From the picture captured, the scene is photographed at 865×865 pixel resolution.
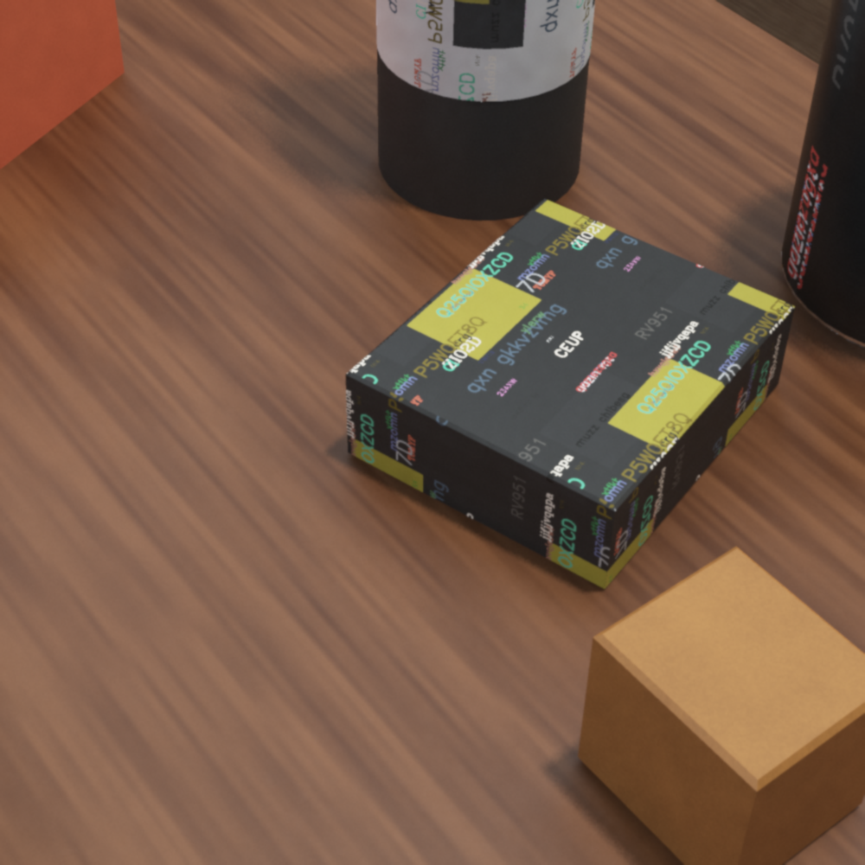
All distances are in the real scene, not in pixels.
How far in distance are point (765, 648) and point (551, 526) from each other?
7.4cm

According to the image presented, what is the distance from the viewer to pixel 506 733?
0.357 meters

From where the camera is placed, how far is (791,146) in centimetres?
51.0

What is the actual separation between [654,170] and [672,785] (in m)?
0.230

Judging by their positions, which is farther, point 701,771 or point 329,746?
point 329,746

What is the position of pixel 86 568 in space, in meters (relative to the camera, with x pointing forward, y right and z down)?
(0.387, -0.079, 0.031)

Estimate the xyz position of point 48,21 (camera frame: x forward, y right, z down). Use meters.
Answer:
(0.491, -0.112, -0.119)

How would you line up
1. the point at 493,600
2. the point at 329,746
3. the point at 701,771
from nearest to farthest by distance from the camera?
the point at 701,771
the point at 329,746
the point at 493,600

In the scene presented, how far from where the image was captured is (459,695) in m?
0.363

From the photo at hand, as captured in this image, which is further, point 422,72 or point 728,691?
point 422,72

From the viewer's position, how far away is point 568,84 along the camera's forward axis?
46.3 centimetres

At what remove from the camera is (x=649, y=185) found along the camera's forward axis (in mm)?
495

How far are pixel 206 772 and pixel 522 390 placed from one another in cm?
11.3

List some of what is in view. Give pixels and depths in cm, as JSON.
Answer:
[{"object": "box", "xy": [568, 387], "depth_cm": 39.3}]

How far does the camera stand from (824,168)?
423 millimetres

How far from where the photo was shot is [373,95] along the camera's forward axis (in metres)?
0.527

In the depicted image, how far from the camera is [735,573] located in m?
0.334
